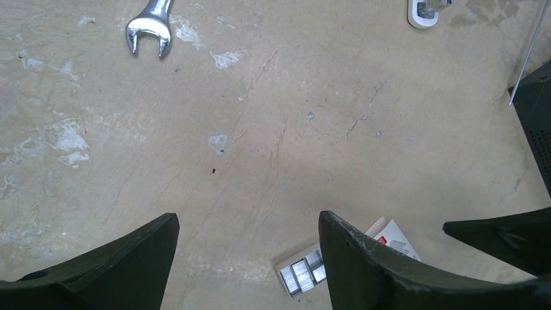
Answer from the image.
For the fingertips to be even with the silver open-ended wrench at (149, 24), the arm must advance 15.0 cm.
Compared with the fingertips, the silver open-ended wrench at (149, 24) sits off to the side by 8.0 cm left.
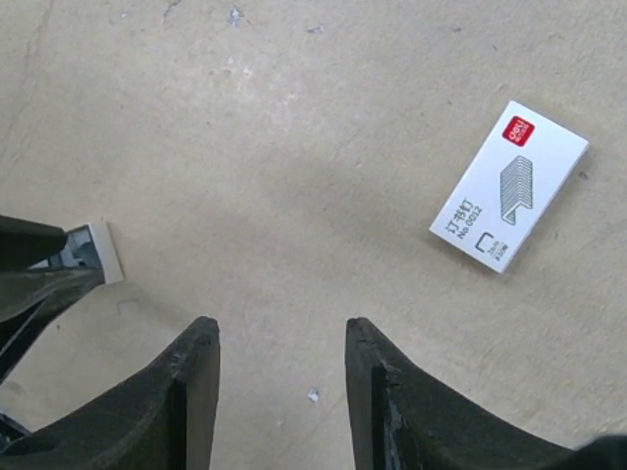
For the fingertips to be even with the small white box at (528, 157), the arm must advance 8.1 cm.
Compared with the fingertips, the small white box at (528, 157) sits off to the side by 8.5 cm right.
